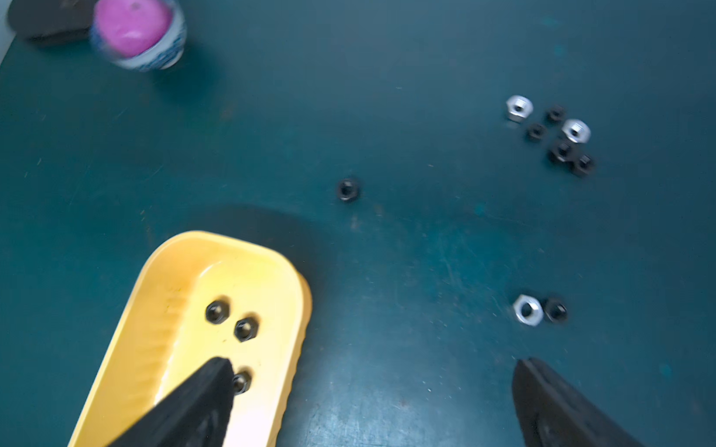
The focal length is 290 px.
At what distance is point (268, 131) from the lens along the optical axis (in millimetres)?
387

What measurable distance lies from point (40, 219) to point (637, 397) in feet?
2.298

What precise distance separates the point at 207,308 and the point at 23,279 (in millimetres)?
260

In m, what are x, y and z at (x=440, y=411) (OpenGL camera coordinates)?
(0.078, -0.167, -0.285)

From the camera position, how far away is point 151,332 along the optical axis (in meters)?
0.310

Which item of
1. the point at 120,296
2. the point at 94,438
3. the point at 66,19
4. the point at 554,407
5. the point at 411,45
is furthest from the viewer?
the point at 66,19

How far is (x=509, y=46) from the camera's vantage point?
14.87 inches

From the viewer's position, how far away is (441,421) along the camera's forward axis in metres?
0.283

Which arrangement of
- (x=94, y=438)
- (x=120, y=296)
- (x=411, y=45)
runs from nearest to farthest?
(x=94, y=438)
(x=120, y=296)
(x=411, y=45)

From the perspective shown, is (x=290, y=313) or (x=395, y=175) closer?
(x=290, y=313)

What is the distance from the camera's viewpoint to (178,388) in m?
0.079

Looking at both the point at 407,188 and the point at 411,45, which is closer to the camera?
the point at 407,188

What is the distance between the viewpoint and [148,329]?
0.304m

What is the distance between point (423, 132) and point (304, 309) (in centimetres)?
23.8

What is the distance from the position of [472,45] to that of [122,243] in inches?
20.15

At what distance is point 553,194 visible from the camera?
32.4 cm

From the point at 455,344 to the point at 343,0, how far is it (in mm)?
464

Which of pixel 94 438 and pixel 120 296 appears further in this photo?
pixel 120 296

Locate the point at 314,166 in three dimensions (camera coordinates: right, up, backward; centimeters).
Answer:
(-5.4, 6.8, -36.6)

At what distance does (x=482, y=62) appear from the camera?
1.234ft

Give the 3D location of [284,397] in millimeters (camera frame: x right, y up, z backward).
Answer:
(-67, -147, -273)

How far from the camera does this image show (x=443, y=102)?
0.368 meters

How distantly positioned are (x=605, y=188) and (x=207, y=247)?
1.435ft
